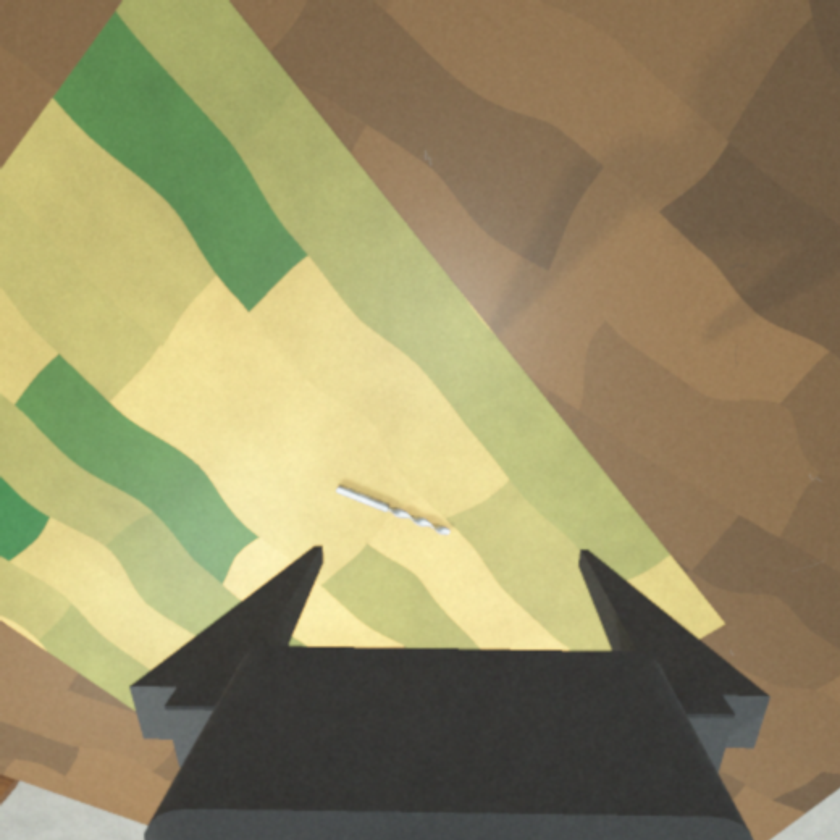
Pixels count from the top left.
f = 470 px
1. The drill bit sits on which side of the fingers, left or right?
Left, I think.
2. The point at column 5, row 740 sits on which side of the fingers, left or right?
Left, I think.
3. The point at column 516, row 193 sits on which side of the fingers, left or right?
Right, I think.
